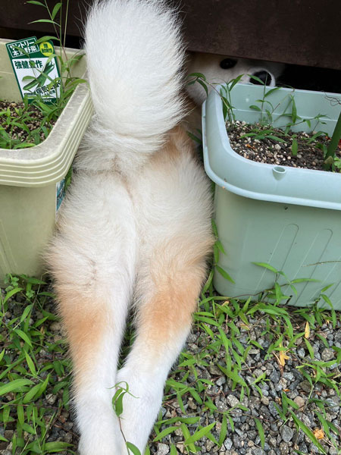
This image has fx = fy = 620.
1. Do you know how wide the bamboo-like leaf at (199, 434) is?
Approximately 0.8 cm.
